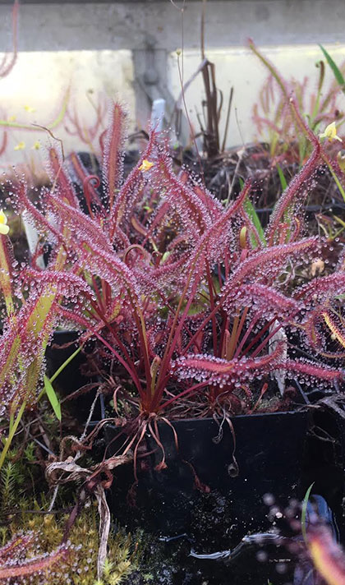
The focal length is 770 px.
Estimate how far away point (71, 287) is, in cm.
30.7
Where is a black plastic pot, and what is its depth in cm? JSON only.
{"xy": [212, 492], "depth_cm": 33.1}
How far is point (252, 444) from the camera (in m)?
0.32
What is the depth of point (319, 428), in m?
0.36
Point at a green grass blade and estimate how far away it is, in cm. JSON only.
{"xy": [305, 512], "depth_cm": 30.1}
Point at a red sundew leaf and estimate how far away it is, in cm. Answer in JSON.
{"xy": [226, 367], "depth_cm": 28.7}
